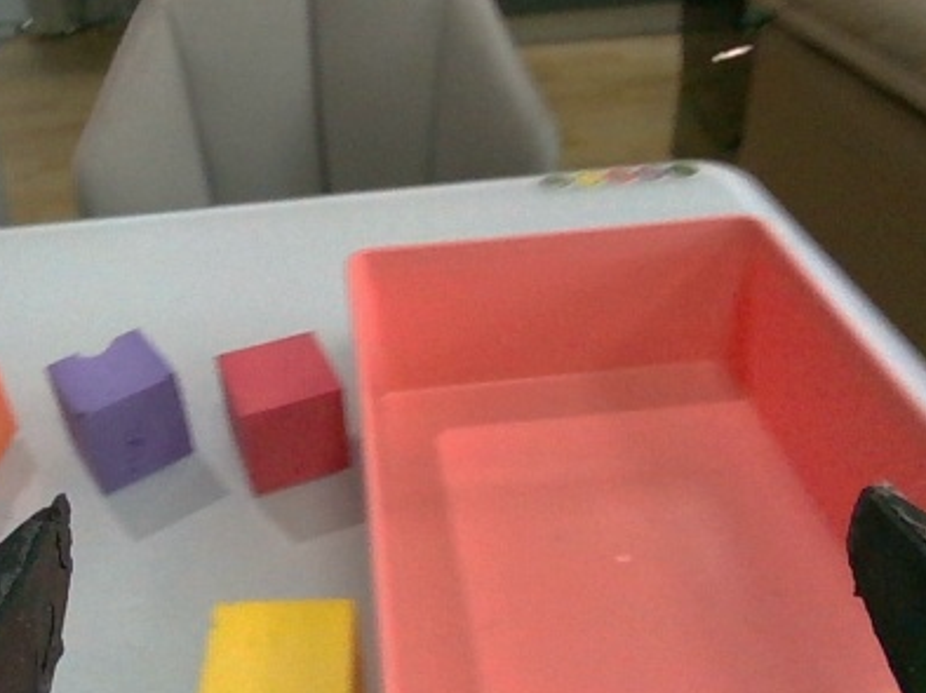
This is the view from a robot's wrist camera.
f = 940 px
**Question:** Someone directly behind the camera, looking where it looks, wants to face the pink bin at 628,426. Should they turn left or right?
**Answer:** right

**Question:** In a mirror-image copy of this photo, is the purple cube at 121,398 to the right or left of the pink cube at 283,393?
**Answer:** right

